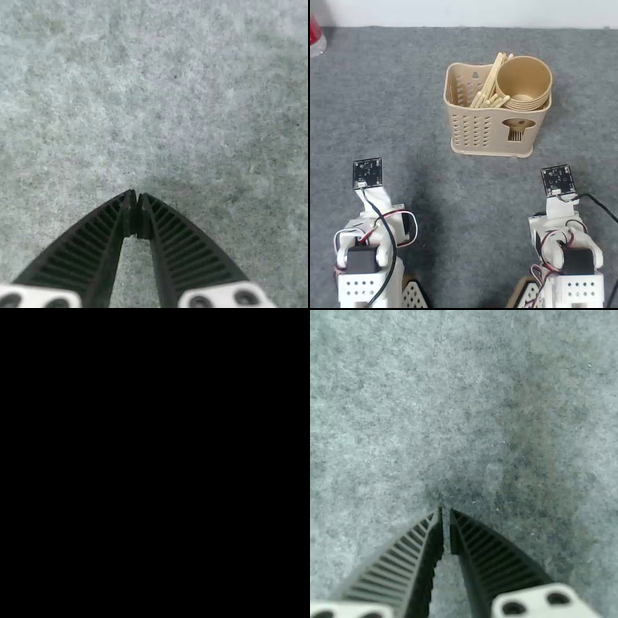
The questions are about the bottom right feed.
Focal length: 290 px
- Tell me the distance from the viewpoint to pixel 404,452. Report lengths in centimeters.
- About 15.9 centimeters.
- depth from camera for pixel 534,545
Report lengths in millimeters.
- The camera is 156 millimeters from pixel 534,545.
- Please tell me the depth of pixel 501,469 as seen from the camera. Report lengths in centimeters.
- I'd estimate 15.9 centimeters.
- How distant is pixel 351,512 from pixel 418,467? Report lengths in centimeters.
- Just about 4.2 centimeters.
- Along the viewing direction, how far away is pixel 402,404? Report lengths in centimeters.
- I'd say 16.1 centimeters.
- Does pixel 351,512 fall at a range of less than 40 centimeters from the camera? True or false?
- True
